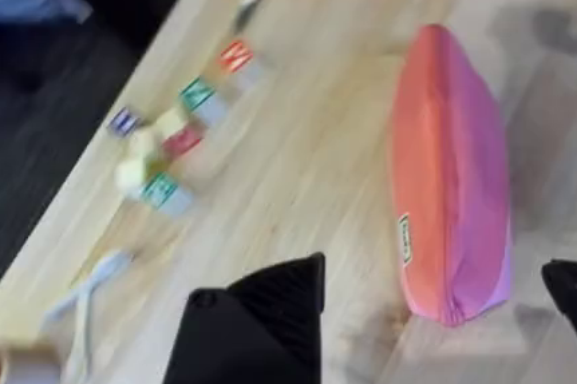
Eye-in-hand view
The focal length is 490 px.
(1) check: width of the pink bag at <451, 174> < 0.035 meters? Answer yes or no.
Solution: no
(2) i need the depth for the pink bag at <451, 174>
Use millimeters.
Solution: approximately 324 millimeters
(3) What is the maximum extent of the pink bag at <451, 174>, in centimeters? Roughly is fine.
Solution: approximately 22 centimeters
